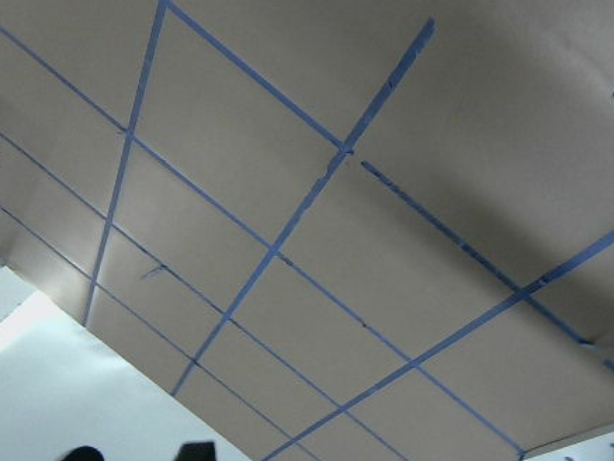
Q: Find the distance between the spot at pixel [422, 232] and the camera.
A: ~69.1 centimetres
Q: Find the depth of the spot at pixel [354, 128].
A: ~64.8 centimetres
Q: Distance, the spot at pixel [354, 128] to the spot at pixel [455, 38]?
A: ~15.5 centimetres
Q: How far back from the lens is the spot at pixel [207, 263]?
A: ~98.6 centimetres
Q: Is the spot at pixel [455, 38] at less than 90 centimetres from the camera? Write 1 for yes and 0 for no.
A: 1
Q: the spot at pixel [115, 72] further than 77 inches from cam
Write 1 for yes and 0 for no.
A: 0
